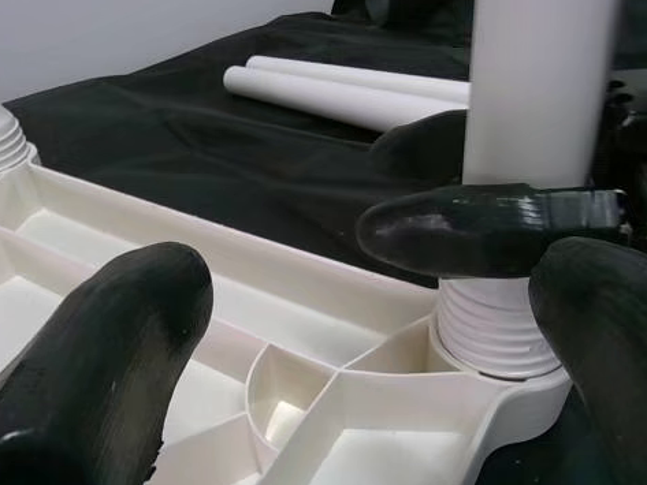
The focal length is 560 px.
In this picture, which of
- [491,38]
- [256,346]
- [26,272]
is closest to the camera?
[491,38]

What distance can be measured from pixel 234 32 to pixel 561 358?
61.6 cm

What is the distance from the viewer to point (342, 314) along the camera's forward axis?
23.6 centimetres

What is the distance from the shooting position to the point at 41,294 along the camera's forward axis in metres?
0.28

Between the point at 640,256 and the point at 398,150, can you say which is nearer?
the point at 640,256

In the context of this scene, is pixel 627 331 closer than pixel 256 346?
Yes

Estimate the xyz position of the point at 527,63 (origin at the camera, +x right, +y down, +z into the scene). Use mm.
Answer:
(52, -46, 140)

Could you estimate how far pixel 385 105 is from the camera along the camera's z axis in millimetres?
383

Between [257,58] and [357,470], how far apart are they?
1.305 ft

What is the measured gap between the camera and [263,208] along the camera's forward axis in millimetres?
333

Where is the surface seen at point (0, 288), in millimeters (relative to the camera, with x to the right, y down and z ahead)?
(-164, 24, 282)

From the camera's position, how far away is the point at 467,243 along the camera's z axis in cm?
14.1

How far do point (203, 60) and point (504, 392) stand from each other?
49.0cm

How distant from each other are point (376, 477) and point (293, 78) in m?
0.34

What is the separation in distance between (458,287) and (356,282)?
0.171ft

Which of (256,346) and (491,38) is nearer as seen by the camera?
(491,38)

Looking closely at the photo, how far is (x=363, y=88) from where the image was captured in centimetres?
40.8

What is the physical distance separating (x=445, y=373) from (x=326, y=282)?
0.07 meters

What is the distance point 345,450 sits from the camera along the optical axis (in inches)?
7.52

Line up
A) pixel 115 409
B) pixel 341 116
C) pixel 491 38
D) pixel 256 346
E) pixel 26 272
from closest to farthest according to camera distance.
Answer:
pixel 115 409
pixel 491 38
pixel 256 346
pixel 26 272
pixel 341 116

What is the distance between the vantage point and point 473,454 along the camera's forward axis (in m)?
0.17

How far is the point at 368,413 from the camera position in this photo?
0.633 feet

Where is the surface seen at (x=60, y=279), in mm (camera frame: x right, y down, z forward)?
(-127, 18, 269)
